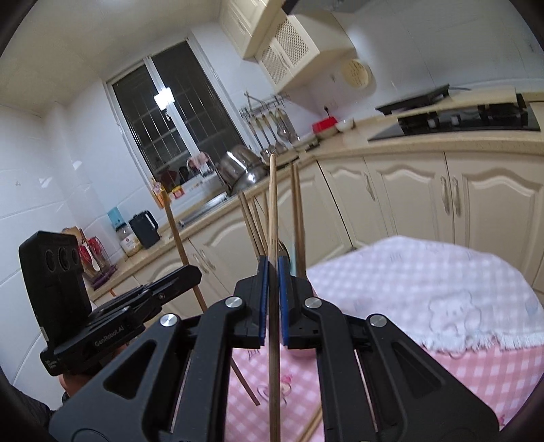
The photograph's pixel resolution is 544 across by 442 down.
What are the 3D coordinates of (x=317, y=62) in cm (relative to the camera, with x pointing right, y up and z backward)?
(28.1, 96.0, -110.3)

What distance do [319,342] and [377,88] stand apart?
1.483m

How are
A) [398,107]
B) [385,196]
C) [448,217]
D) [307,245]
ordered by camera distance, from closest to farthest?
1. [448,217]
2. [398,107]
3. [385,196]
4. [307,245]

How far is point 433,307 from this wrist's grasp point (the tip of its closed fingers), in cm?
24.3

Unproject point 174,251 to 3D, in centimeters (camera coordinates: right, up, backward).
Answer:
(-54.7, -23.3, -104.7)

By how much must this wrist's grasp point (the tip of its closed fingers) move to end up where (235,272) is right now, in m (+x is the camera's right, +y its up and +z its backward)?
(-0.224, -0.328, -1.040)

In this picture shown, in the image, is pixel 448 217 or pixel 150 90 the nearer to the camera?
pixel 448 217

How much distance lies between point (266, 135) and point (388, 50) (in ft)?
3.852

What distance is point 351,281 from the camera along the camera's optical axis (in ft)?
1.107

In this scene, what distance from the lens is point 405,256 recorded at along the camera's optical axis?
1.014 feet

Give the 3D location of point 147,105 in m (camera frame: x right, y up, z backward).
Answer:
(-1.090, 0.892, -1.408)

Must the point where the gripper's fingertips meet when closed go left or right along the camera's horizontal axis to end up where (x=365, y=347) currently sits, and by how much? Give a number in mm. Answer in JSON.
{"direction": "right", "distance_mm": 32}

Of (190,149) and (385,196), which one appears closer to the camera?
(385,196)

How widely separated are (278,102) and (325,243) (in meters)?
1.237

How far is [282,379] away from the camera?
0.732 ft

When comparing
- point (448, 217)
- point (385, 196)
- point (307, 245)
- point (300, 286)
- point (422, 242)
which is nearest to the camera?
point (300, 286)

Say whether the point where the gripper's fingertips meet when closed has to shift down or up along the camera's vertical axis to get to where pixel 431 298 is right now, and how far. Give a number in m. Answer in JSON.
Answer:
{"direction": "down", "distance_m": 0.087}

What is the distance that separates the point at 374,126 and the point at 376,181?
0.493 metres

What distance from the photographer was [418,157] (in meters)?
0.574

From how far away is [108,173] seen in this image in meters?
1.286

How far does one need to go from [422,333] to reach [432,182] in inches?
23.03

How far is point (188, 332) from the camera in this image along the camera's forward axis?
65 millimetres

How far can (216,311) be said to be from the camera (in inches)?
2.82

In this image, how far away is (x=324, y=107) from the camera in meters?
1.690

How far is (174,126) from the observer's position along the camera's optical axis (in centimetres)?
152.1

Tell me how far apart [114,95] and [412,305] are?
2267mm

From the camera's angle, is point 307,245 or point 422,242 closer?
point 422,242
